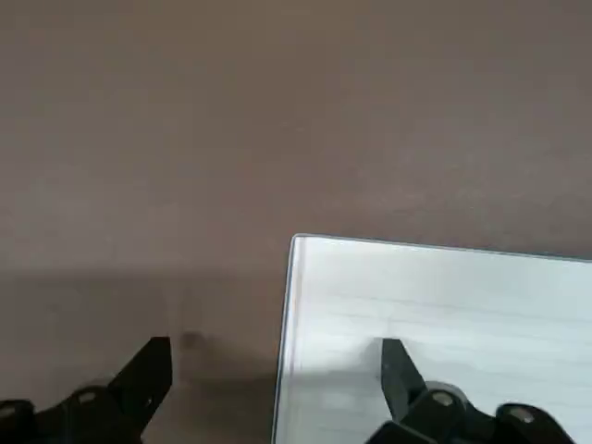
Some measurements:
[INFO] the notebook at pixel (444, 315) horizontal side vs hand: right
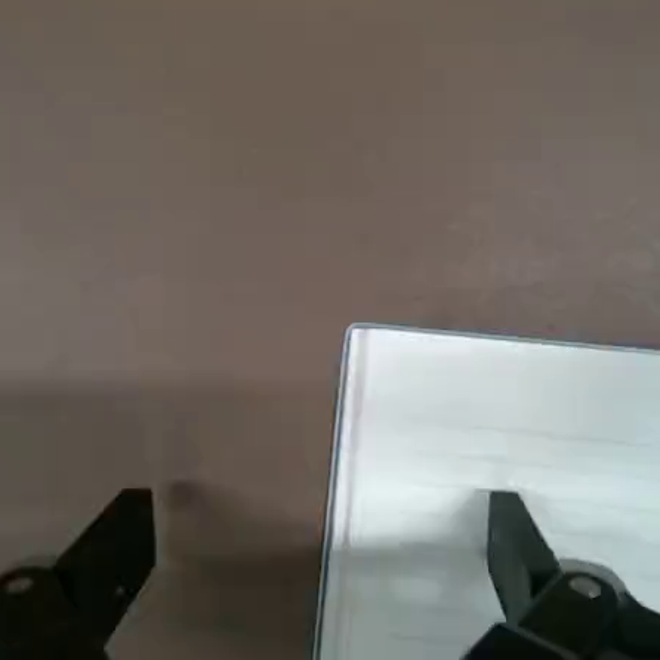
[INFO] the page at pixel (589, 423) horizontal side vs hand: right
